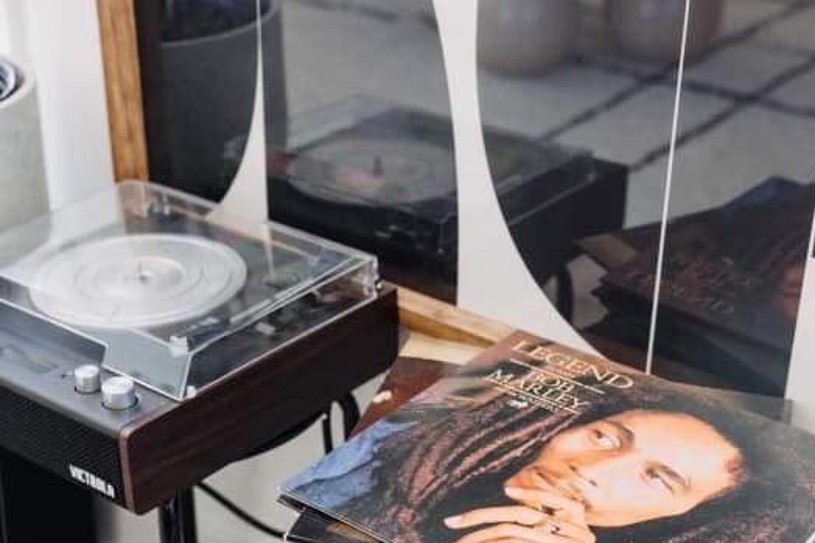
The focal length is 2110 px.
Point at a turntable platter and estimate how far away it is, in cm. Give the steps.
Location: (137, 280)
Edges: (30, 290), (246, 269)
Apparent size = sqrt((246 - 30)^2 + (290 - 269)^2) = 217 px
True size ≈ 18.3 cm
Distance from the camera = focal length * true size / apparent size = 2110 * 18.3 / 217 = 177.9 cm
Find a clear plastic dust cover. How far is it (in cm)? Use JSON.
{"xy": [167, 280], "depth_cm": 177.2}
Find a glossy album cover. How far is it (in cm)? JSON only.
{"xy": [591, 497], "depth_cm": 145.4}
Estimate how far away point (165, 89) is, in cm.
194.5
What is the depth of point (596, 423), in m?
1.526
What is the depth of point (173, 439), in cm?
163.5
